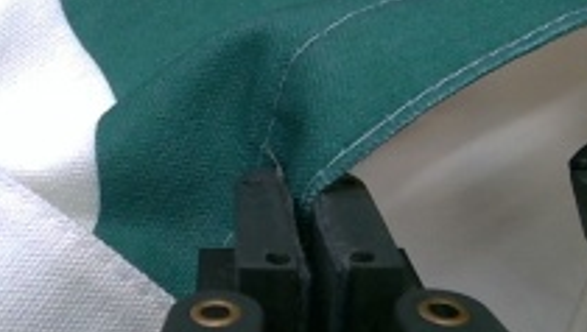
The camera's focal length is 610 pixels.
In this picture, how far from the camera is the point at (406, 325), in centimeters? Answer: 6.9 cm
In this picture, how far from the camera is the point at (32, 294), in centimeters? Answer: 8.4 cm
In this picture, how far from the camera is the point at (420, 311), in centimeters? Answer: 7.1 cm
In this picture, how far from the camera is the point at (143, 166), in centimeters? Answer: 11.7 cm
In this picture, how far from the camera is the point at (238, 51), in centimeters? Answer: 12.2 cm
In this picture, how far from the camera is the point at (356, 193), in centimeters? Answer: 9.7 cm
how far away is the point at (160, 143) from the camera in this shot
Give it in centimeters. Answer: 11.8 cm
